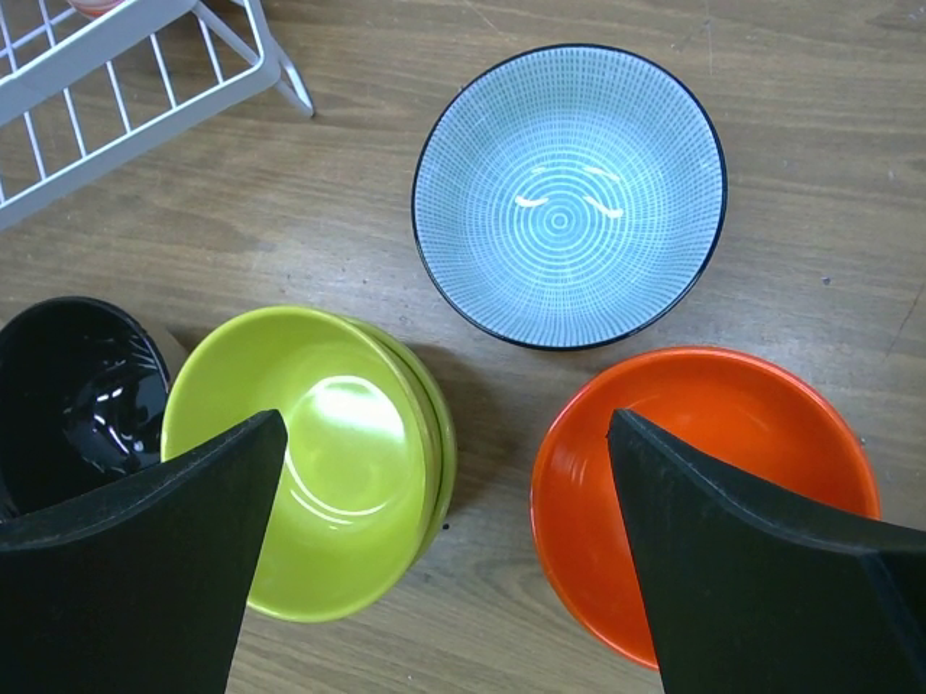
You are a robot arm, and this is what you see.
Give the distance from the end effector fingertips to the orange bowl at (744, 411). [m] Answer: 0.127 m.
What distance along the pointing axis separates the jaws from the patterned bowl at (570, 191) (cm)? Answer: 13.0 cm.
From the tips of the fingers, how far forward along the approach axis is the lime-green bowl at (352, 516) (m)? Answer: 0.021 m.
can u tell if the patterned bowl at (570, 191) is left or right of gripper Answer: Right.
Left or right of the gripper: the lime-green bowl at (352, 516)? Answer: Left.
